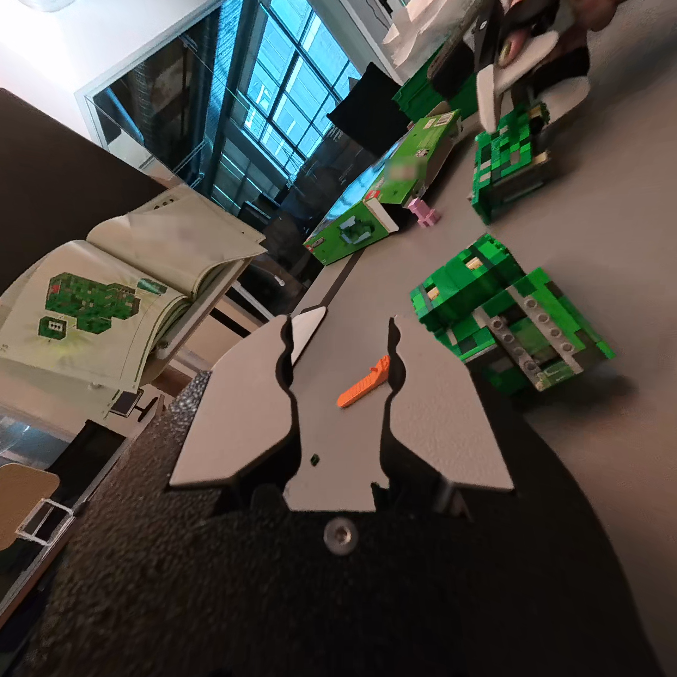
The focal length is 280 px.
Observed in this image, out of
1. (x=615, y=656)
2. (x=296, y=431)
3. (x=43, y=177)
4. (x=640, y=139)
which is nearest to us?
(x=615, y=656)

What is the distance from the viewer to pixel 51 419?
290.2 cm

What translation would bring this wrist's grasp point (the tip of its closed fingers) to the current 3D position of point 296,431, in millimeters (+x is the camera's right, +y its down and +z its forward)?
(-12, 33, -71)

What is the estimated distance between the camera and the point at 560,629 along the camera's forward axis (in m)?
0.040

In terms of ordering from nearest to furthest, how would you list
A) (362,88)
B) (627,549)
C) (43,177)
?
(627,549), (43,177), (362,88)

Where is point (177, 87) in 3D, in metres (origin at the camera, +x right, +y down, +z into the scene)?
(-2.262, -3.539, 4.001)

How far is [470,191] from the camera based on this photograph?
36.3 centimetres

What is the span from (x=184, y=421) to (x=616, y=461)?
16.1 cm

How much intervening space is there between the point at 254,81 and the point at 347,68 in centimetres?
174.3

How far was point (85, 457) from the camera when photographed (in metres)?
2.125

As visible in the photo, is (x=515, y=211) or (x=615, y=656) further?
(x=515, y=211)

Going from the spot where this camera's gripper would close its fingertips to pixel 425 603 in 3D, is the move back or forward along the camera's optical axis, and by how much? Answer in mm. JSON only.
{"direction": "back", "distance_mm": 102}

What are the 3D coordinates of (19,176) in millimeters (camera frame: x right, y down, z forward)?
(-463, -235, 412)

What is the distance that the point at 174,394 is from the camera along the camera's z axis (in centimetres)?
225.5

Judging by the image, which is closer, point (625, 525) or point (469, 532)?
point (469, 532)

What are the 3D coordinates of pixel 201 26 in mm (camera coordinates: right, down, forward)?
(-1599, -3635, 3306)

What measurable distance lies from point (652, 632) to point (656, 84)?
1.200 ft

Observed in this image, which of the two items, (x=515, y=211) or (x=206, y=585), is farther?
(x=515, y=211)

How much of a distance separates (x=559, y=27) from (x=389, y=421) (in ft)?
1.261

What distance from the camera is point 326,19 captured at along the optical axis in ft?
11.035

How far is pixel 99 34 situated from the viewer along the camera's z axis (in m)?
2.093

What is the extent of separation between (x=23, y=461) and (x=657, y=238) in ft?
15.228

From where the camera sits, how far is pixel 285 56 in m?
4.261

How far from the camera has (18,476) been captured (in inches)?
50.77

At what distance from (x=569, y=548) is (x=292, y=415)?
0.206 ft

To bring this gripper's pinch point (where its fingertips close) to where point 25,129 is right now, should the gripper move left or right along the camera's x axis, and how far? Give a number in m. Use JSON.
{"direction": "left", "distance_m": 0.487}

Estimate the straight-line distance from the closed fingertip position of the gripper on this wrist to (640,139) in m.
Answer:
0.267
